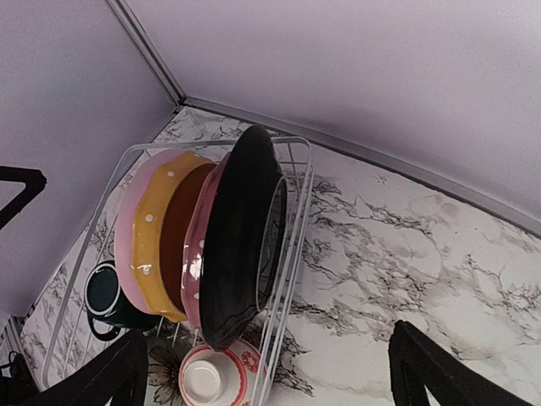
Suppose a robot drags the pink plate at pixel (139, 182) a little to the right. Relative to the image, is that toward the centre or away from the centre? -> toward the centre
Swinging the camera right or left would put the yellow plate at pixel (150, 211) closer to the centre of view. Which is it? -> left
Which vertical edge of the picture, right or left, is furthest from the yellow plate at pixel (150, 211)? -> right
